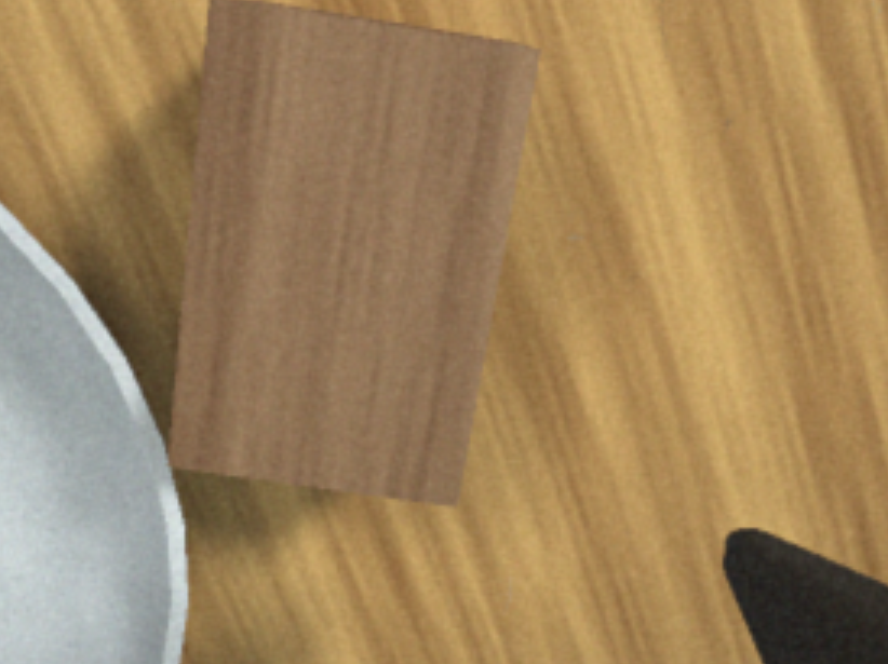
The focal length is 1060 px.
**How far left/right must the TCP travel to sit in line with point (186, 438)? I need it in centimeters.**
Estimate: 2.7 centimeters left.

**Moving forward 2 centimeters along where it's aimed, does the hand stay short of the block? Reply YES or NO.**
YES

**If we only count the gripper's forward direction, how far is point (377, 581) from the fingertips? I need it in centimeters.**
Estimated 9.1 centimeters.

**If I want the fingers aimed exactly at point (377, 581), how do I shift them without going forward? I need it in centimeters.**
Move 0.1 centimeters right and 5.6 centimeters down.

**Does the ray from the fingers go within 5 centimeters of the block? Reply YES or NO.**
YES

